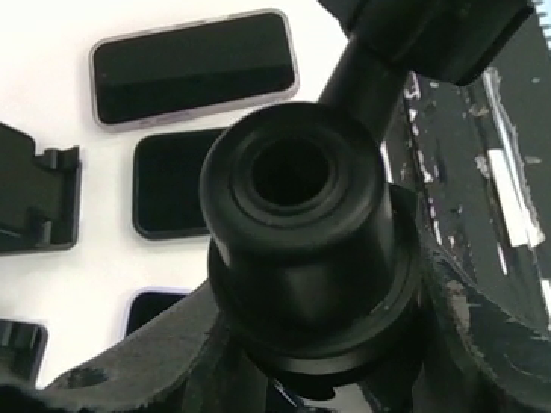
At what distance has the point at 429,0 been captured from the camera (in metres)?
0.08

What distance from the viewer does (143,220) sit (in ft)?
1.50

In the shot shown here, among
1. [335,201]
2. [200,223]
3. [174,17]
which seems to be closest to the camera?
[335,201]

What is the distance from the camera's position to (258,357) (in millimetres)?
98

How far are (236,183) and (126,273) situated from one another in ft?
1.26

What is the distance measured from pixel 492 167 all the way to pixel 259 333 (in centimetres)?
37.8

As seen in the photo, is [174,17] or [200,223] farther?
[174,17]

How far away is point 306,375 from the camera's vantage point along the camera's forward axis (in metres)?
0.10

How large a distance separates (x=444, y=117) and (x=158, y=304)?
0.766 feet

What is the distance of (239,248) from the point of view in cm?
8.3

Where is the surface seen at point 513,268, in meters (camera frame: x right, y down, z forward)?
(0.156, 0.041, 0.416)

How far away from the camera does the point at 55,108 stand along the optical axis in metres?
0.50

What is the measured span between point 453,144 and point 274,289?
0.39m

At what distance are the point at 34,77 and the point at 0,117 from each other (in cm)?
3.8

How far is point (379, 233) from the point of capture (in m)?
0.08

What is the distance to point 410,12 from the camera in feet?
0.26

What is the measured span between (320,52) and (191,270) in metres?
0.18

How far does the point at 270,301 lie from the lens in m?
0.09

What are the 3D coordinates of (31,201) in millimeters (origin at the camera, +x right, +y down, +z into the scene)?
(-155, -4, 440)

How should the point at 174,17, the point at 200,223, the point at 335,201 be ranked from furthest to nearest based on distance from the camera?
1. the point at 174,17
2. the point at 200,223
3. the point at 335,201

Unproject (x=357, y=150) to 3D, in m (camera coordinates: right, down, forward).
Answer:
(0.011, -0.007, 0.084)

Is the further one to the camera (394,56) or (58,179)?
(58,179)
